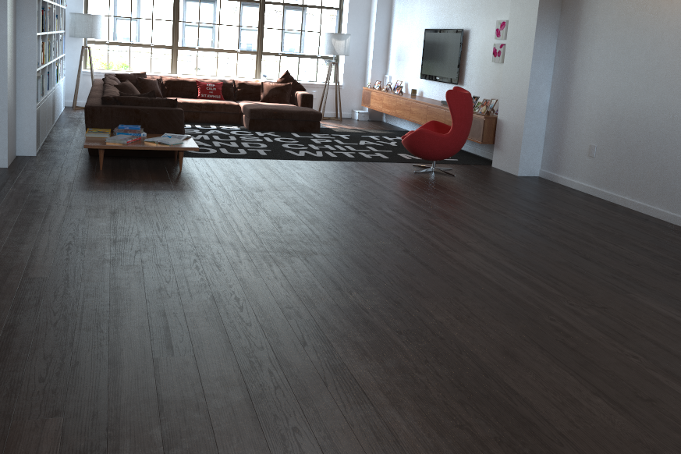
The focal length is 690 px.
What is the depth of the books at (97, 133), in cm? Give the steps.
Edges: (85, 132), (110, 133)
Real size ≈ 26.1 cm
Size in the image = √((110 − 85)² + (133 − 132)²) = 25 px
Distance = focal length × real size / size in the image = 690 × 26.1 / 25 = 720.4 cm
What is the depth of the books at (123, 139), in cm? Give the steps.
Edges: (106, 138), (140, 139)
Real size ≈ 34.9 cm
Size in the image = √((140 − 106)² + (139 − 138)²) = 34 px
Distance = focal length × real size / size in the image = 690 × 34.9 / 34 = 708.3 cm
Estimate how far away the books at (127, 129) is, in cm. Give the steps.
Edges: (113, 131), (144, 131)
Real size ≈ 32.9 cm
Size in the image = 144 − 113 = 31 px
Distance = focal length × real size / size in the image = 690 × 32.9 / 31 = 732.3 cm
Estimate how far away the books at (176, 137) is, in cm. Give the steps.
Edges: (162, 136), (190, 137)
Real size ≈ 30.8 cm
Size in the image = √((190 − 162)² + (137 − 136)²) = 28 px
Distance = focal length × real size / size in the image = 690 × 30.8 / 28 = 759.0 cm
